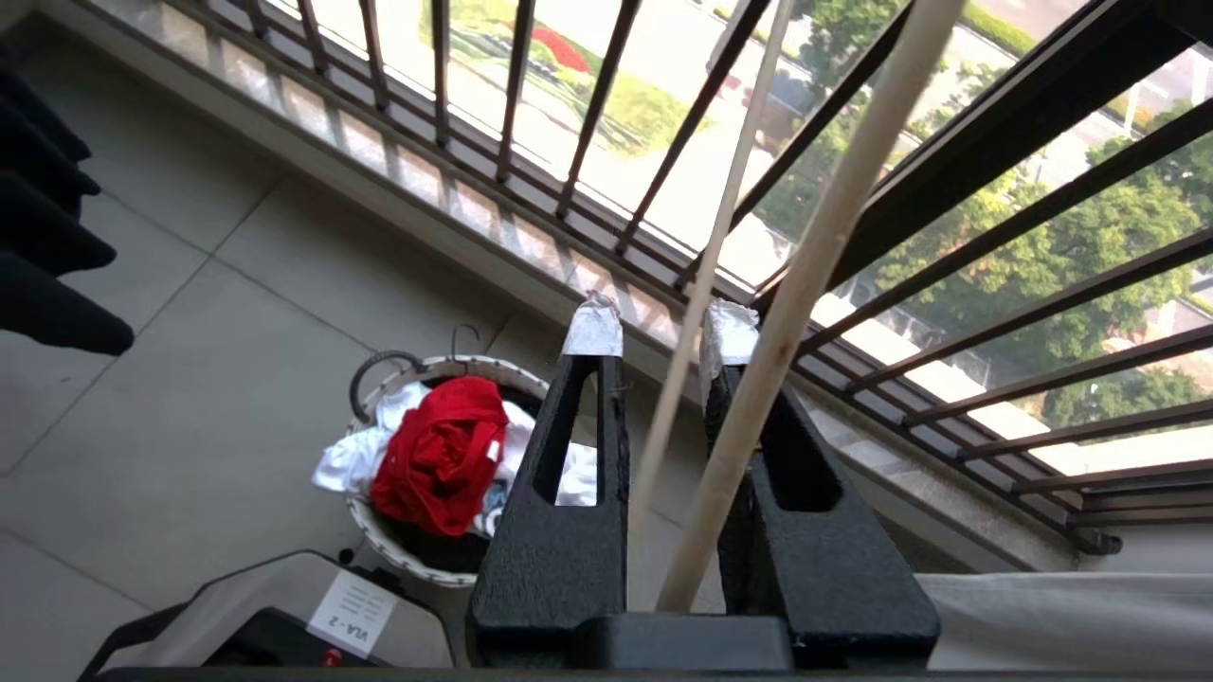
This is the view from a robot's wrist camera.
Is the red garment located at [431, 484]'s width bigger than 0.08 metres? Yes.
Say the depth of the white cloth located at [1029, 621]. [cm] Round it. 60 centimetres.
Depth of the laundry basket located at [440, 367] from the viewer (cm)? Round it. 99 centimetres.
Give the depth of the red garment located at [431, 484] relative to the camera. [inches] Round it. 33 inches.
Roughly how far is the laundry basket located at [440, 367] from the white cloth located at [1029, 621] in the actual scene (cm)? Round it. 82 centimetres.
